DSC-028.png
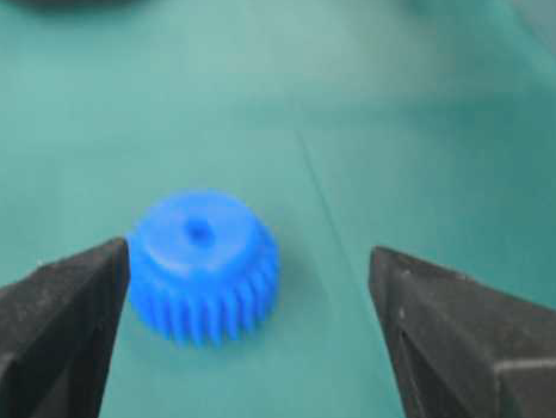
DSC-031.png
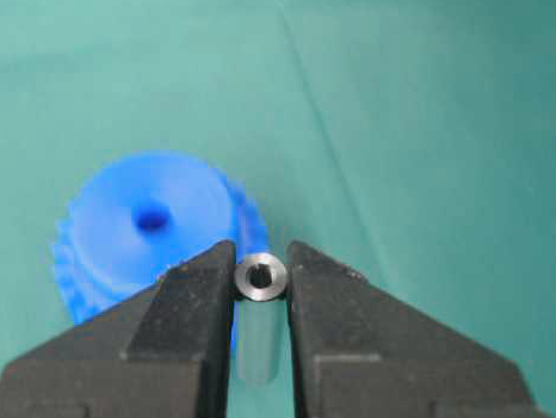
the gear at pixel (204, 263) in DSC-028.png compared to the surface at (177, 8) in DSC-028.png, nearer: the gear at pixel (204, 263) in DSC-028.png
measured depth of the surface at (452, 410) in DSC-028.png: 4.9 inches
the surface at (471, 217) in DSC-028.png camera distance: 18.4 inches
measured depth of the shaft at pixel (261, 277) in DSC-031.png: 5.7 inches
